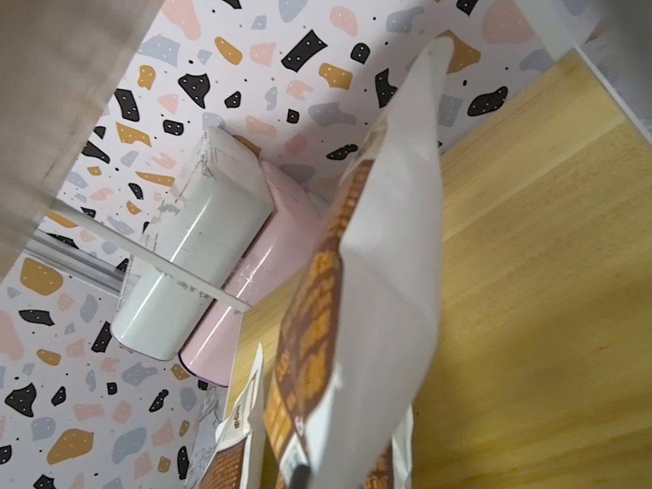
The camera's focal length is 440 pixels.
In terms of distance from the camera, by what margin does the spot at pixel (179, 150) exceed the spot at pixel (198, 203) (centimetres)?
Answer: 18.1 centimetres
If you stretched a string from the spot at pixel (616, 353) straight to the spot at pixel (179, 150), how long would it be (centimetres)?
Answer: 56.3 centimetres
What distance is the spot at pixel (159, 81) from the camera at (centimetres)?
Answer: 52.8 centimetres
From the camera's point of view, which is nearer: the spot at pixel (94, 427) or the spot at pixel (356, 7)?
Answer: the spot at pixel (356, 7)
